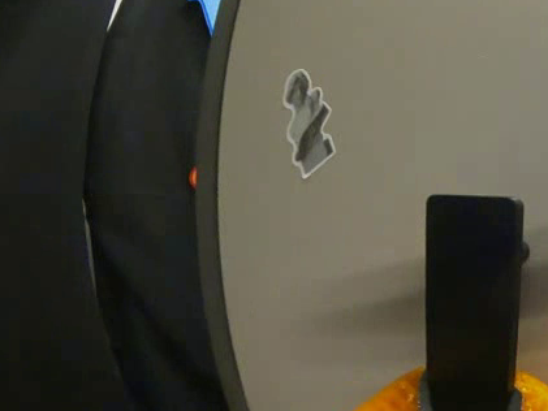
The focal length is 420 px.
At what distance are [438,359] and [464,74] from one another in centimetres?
12.5

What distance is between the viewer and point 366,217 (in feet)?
0.566

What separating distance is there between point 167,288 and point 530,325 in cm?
68.8

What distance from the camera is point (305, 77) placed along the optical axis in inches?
7.51

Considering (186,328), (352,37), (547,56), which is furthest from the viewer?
(186,328)

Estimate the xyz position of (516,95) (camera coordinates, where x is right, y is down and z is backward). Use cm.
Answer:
(9.1, -5.0, -13.5)

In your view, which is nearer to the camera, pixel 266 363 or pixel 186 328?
pixel 266 363

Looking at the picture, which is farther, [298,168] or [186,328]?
[186,328]

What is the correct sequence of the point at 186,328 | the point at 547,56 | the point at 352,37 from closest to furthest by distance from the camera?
the point at 547,56, the point at 352,37, the point at 186,328

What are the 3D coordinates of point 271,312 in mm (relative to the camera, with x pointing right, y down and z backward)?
(-5, 59, -202)

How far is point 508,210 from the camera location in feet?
0.318

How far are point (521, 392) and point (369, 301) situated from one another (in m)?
0.082

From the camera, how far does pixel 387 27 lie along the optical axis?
16.7 cm

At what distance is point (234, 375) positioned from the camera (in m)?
0.220

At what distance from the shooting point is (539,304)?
0.128 metres

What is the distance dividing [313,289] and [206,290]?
65 mm

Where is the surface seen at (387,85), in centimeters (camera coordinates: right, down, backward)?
(4.6, -5.9, -16.7)

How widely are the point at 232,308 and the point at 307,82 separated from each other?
13.4 cm

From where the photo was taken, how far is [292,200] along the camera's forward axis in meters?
0.193

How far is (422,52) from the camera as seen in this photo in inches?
6.20

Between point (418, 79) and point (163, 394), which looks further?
point (163, 394)

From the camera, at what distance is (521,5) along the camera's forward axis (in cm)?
13.1

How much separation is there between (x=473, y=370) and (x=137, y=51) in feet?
2.724
